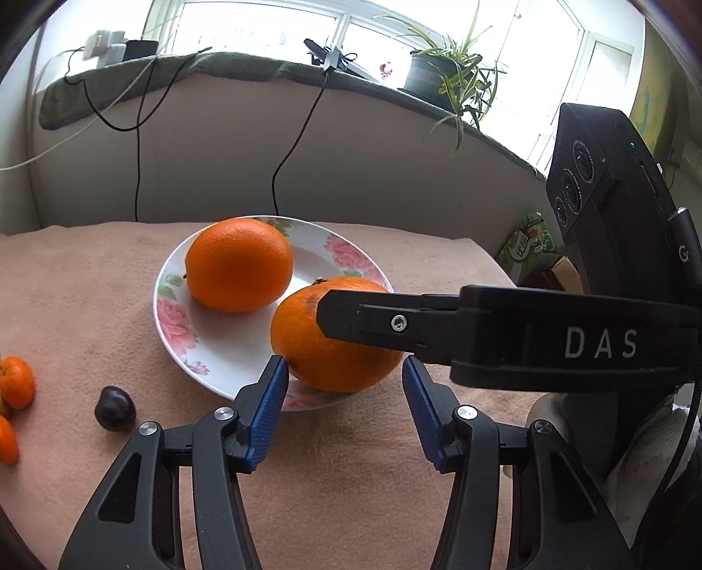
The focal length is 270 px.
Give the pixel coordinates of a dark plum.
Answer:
[115, 408]

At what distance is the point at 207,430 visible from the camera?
6.7 centimetres

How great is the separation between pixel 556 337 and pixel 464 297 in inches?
0.86

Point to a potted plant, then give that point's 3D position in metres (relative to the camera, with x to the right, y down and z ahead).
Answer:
[443,75], at (0.144, -0.318, 0.280)

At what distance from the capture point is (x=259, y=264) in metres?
0.16

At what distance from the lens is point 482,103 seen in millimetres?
293

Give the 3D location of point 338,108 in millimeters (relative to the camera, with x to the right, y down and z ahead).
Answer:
(-11, -277, 340)

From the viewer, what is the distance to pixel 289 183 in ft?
1.32

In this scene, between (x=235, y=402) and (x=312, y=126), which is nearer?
(x=235, y=402)

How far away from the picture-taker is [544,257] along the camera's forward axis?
0.64 metres

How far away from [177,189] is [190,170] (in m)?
0.04

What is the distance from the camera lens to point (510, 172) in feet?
1.73

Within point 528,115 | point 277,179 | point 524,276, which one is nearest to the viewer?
point 277,179

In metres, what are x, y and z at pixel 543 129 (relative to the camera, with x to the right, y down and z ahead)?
(1.396, -1.144, 1.245)

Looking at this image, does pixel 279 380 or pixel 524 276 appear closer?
pixel 279 380

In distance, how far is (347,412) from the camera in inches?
6.41

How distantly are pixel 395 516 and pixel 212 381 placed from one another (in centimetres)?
13.0

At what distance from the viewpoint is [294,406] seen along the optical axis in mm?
126

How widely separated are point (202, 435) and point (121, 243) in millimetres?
246
